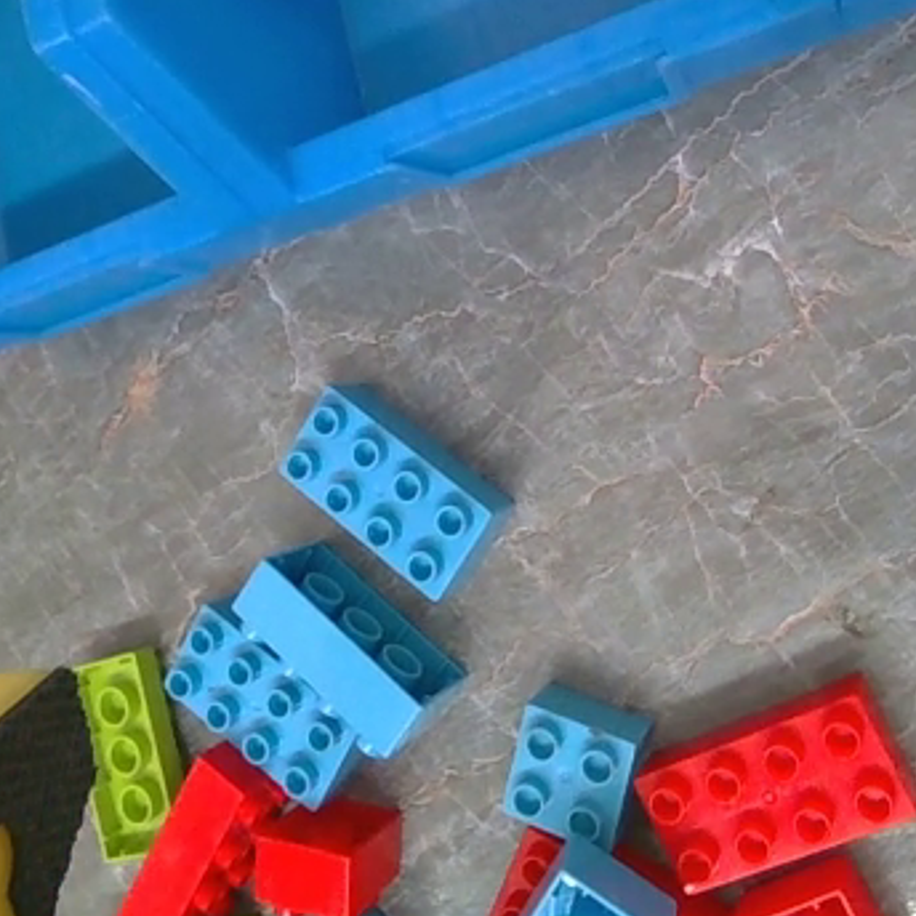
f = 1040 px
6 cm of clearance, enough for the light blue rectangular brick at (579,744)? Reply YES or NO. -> YES
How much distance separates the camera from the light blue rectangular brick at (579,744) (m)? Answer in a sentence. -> The light blue rectangular brick at (579,744) appears at a camera distance of 0.277 m.
